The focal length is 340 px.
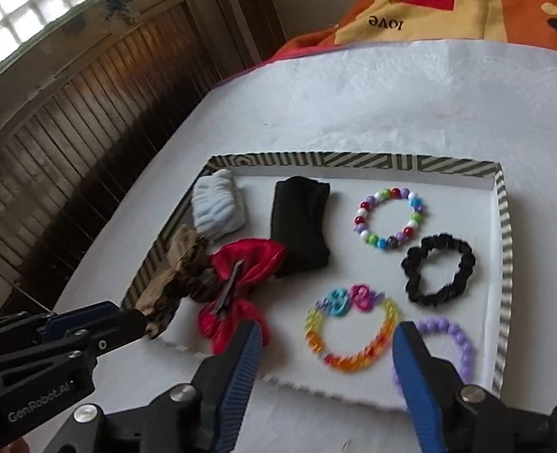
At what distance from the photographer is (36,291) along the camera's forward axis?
465 mm

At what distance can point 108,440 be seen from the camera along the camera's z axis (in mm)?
66

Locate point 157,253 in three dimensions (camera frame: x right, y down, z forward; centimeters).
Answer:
(-13.0, 2.7, 34.6)

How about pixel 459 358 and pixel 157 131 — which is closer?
pixel 459 358

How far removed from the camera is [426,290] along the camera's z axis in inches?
9.78

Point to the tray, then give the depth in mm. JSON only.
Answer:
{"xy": [502, 251], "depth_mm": 223}

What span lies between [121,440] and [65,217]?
0.557 metres

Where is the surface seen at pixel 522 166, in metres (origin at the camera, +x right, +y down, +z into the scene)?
(0.258, -0.069, 0.290)

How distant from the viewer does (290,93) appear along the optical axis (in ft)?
1.549

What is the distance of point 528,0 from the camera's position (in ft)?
1.131

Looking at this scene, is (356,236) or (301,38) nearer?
(356,236)

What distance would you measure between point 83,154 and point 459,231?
579 mm

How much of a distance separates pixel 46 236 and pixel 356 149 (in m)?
0.509

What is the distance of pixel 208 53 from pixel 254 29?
0.149 metres

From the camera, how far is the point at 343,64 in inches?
17.44

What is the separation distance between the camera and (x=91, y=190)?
1.791 ft

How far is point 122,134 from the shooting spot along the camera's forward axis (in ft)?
1.901

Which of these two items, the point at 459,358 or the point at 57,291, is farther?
the point at 57,291
